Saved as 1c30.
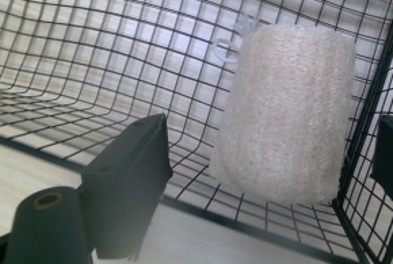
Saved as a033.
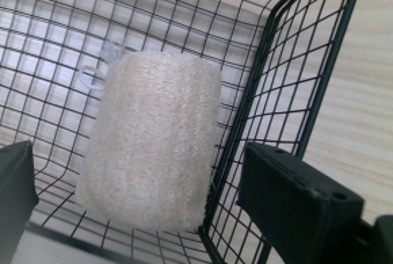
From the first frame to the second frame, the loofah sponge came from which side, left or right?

right

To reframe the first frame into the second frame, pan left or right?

right

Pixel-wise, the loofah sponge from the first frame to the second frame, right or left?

left

